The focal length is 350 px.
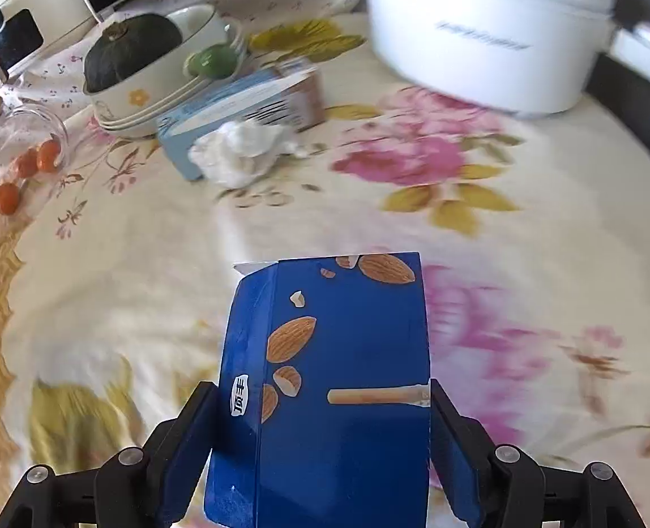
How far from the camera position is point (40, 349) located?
7.75 inches

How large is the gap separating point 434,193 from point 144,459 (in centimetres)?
20.7

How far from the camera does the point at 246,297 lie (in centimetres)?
11.8

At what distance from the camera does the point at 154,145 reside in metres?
0.285

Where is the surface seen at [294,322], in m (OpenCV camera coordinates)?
(-0.009, 0.018, 0.104)

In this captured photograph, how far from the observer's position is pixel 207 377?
17.5 centimetres

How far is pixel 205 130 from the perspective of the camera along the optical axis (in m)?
0.212

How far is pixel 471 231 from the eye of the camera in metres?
0.196

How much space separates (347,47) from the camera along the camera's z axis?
1.060 feet

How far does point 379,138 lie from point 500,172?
0.090 metres

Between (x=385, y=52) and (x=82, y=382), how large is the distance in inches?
13.91

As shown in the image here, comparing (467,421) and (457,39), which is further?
(457,39)

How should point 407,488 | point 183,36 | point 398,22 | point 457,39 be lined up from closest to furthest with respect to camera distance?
point 407,488 < point 457,39 < point 398,22 < point 183,36

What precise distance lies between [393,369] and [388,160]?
0.575 ft

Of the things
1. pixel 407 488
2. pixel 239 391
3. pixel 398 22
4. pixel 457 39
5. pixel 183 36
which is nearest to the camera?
pixel 407 488

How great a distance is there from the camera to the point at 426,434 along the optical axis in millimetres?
80

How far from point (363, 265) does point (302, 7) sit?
1.388 ft

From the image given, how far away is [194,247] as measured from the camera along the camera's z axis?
0.716 ft

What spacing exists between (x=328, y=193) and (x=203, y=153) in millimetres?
85

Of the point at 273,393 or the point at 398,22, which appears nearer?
the point at 273,393

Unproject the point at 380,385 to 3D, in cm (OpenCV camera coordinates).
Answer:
(1.5, 3.2, 8.9)

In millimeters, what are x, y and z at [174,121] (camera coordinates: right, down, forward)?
(-103, -102, 214)
